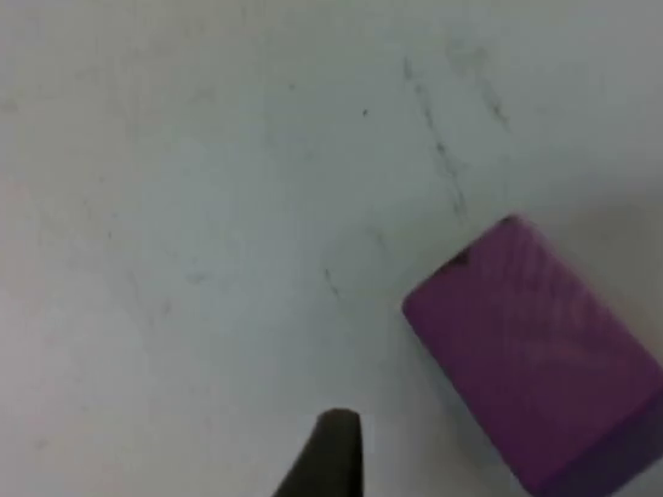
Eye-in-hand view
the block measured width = 30 mm.
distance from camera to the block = 127 mm.
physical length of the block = 55 mm.
